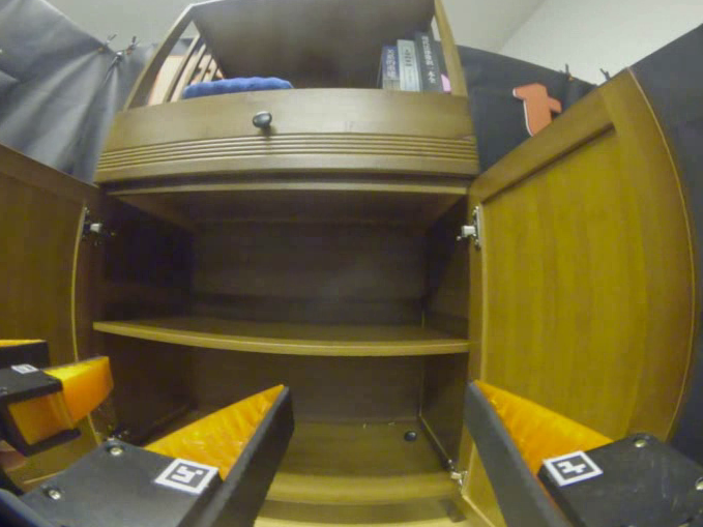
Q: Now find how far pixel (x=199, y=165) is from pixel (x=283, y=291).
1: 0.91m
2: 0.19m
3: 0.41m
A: 3
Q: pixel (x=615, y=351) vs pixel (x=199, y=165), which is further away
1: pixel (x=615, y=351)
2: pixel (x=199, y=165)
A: 2
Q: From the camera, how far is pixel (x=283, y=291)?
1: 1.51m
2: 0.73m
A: 2
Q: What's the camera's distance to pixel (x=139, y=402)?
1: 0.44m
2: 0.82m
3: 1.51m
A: 1
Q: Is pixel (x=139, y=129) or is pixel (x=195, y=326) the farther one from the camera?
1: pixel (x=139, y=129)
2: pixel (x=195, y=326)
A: 2
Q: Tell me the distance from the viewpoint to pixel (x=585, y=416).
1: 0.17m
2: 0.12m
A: 1
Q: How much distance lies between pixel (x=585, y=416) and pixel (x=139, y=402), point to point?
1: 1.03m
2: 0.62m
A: 2
